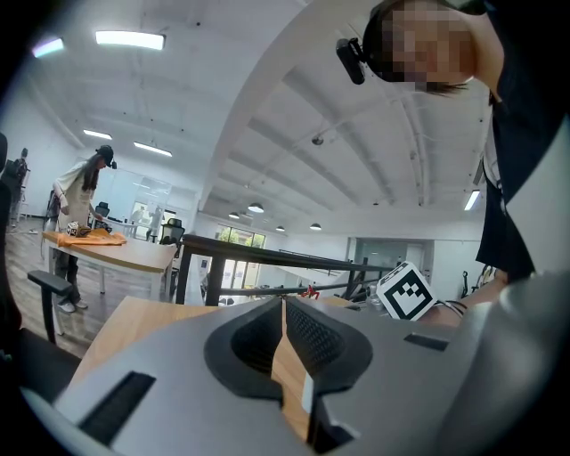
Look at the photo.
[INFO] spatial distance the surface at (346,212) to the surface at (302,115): 17 ft.
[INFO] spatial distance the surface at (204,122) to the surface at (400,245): 29 ft.
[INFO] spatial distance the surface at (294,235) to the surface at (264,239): 6 ft.
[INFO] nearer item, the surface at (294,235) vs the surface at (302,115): The surface at (302,115).
